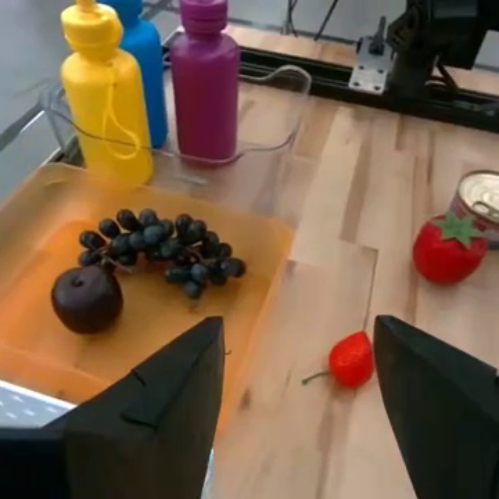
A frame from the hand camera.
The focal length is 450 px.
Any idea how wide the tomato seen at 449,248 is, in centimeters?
6.5 cm.
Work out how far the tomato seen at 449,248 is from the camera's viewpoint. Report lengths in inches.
15.9 in.
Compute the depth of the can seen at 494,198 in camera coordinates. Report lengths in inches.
18.7 in.
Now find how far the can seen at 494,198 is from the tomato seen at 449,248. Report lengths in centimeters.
11.8 cm.
